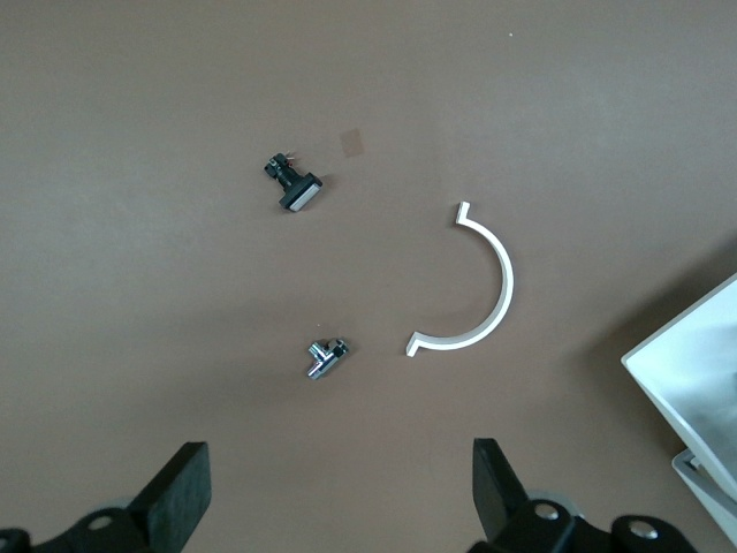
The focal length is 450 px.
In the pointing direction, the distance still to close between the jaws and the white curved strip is 37.8 cm.
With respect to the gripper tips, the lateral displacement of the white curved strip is 6.9 cm to the right.
